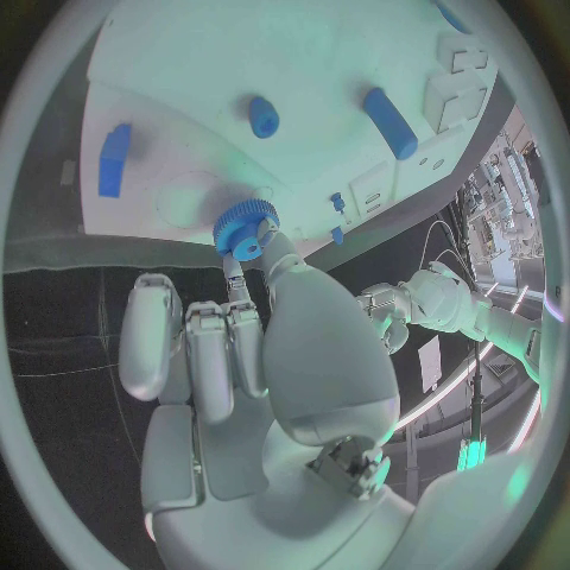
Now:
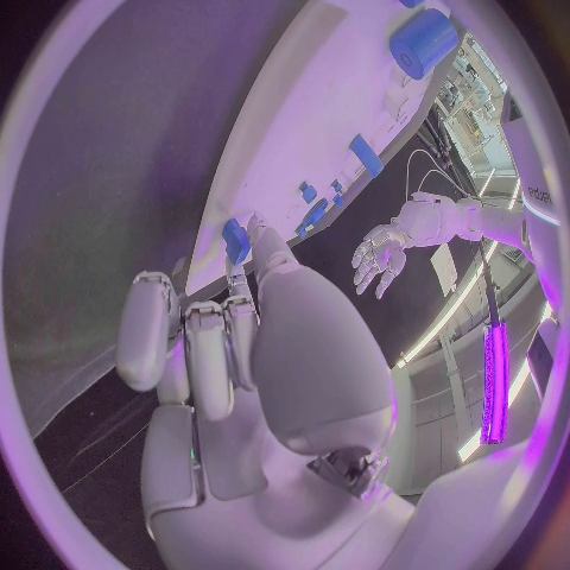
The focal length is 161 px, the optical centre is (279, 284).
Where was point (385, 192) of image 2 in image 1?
[390, 263]
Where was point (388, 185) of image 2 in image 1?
[396, 257]
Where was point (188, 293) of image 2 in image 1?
[91, 229]
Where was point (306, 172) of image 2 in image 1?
[271, 78]
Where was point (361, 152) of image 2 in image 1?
[383, 111]
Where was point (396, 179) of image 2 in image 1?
[405, 254]
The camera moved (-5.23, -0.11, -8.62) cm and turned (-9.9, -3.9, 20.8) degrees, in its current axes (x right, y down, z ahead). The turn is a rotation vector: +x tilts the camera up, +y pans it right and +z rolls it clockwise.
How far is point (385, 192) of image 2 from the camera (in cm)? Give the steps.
Match in image 1: (390, 263)
Lens distortion: too large to triangulate
Estimated depth ≈ 68.3 cm
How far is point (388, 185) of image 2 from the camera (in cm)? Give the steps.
Match in image 1: (396, 257)
Lens distortion: too large to triangulate
Estimated depth ≈ 66.5 cm
